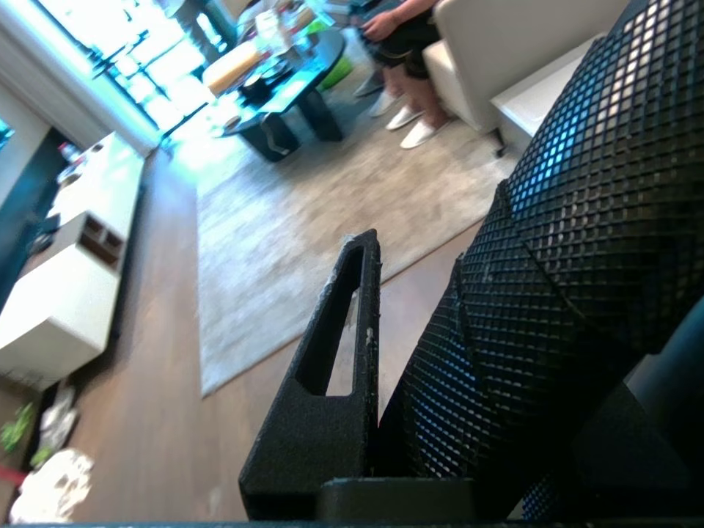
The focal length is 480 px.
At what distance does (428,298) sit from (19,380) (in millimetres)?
2142

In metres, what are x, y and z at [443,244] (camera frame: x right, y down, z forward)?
(0.369, -0.078, 1.878)

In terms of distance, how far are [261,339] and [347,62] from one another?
94.21 inches

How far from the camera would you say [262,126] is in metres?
2.820

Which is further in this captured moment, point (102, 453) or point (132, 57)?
point (132, 57)

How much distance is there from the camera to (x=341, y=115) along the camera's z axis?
3.092 metres

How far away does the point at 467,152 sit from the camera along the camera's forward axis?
2186mm

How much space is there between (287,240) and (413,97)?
951 mm

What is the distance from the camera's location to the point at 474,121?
1.933m

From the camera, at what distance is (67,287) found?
2.582m

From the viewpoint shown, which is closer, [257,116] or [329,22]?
[257,116]

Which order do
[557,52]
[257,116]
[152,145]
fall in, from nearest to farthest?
[557,52] < [257,116] < [152,145]

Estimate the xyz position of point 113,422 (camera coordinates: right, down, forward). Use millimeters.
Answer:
(-1094, 731, 2265)

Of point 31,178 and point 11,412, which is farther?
point 31,178

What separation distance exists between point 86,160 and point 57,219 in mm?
861

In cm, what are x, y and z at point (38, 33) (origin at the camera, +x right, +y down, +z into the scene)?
(-235.9, -174.5, 380.5)

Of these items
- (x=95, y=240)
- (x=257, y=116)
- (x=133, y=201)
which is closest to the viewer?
(x=257, y=116)

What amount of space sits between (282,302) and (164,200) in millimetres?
2002

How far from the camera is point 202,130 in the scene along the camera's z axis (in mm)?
4308

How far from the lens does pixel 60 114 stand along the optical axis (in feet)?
13.334

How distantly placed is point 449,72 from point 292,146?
1349 millimetres

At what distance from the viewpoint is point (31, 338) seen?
2.390 m

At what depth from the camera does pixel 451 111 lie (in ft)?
7.668
